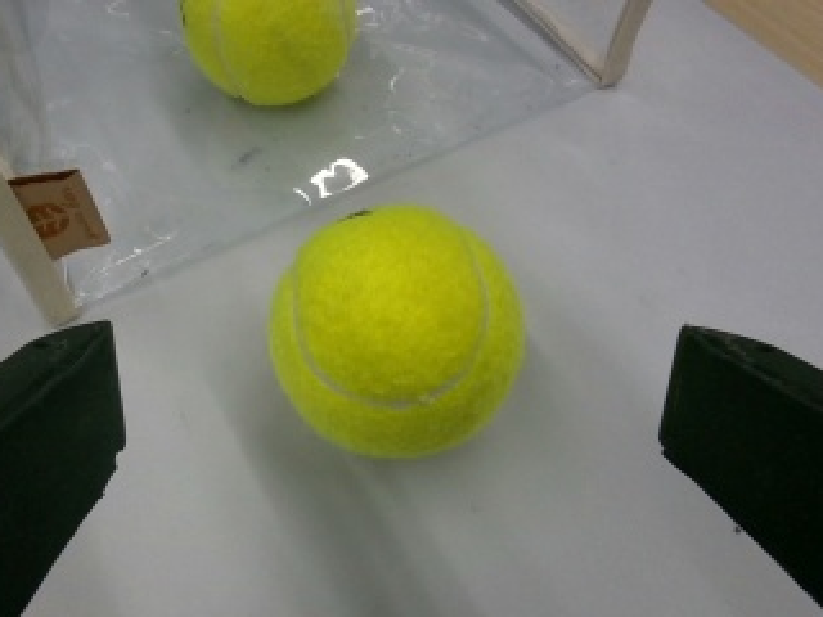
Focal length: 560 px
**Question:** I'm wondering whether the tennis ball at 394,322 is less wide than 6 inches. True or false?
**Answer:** true

